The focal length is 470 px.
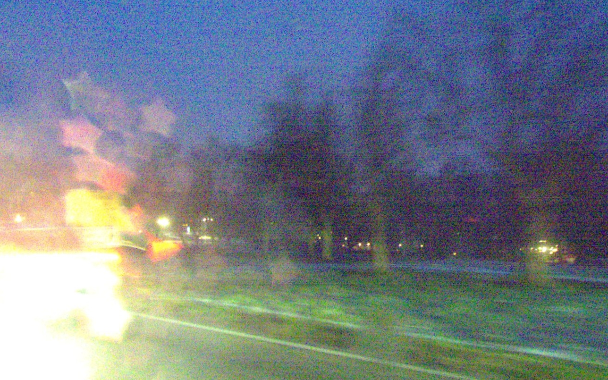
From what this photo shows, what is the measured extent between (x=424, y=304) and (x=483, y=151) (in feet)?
16.6

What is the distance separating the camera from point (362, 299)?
33.2 feet

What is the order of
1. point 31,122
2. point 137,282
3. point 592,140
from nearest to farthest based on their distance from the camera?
point 137,282 → point 592,140 → point 31,122

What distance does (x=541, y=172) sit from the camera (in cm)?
1246

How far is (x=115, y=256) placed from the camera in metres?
6.50

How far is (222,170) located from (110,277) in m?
34.4

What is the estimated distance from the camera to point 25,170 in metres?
13.6

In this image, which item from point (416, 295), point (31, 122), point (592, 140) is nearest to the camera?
point (416, 295)

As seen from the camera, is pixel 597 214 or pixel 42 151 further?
pixel 597 214

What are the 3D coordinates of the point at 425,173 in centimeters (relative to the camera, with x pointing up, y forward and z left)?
(46, 1360, -348)

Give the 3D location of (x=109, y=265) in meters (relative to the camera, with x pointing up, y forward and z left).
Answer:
(-1.00, 6.38, 2.67)

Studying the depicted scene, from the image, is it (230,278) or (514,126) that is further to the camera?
(230,278)

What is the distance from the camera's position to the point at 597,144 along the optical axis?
11.6 m

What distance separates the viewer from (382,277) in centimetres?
1490

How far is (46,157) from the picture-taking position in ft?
45.0

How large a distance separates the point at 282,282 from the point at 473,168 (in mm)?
6675

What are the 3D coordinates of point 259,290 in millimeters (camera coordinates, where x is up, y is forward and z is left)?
(-2426, 11527, 1107)

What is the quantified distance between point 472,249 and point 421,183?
6820cm

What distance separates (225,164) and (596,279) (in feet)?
100

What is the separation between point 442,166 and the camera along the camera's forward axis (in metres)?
13.8

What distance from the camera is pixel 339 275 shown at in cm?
1623

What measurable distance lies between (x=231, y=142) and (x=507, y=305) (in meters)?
33.5
